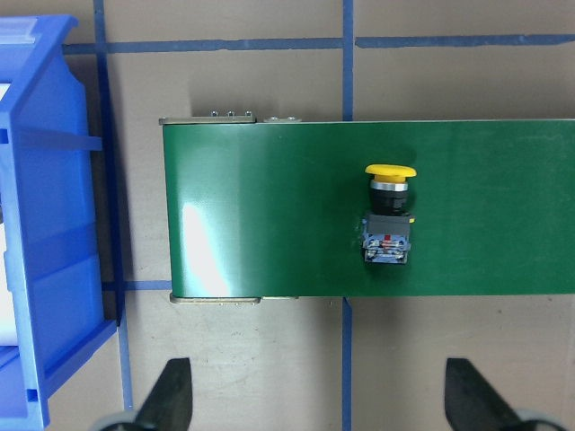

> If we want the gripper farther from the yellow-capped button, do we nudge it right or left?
left
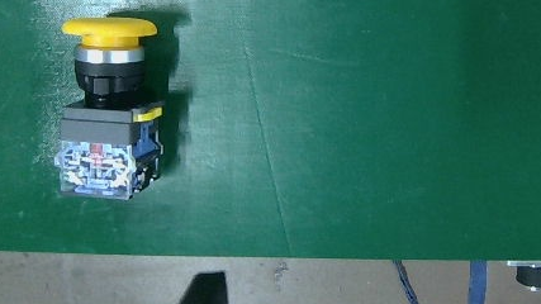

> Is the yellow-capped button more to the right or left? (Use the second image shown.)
left
